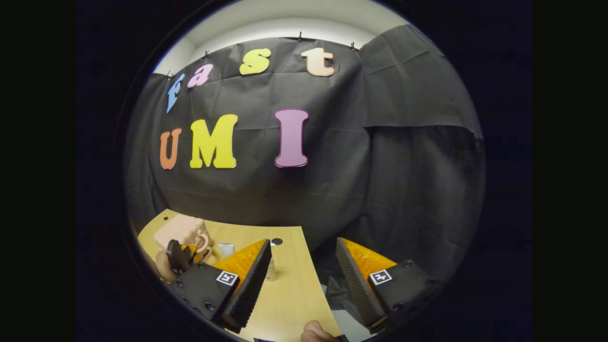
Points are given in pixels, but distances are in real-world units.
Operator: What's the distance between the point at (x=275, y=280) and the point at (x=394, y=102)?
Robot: 103.0 cm.
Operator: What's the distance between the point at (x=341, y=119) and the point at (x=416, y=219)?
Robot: 68.3 cm.
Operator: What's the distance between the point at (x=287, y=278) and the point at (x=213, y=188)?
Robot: 62.0 cm.
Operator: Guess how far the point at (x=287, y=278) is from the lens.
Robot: 47.7 cm.
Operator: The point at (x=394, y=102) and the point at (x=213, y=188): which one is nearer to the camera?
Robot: The point at (x=394, y=102).
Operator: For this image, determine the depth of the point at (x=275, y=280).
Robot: 45.9 cm.
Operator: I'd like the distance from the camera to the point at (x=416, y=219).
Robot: 54.7 cm.
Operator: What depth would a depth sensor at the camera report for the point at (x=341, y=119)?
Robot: 75.7 cm.
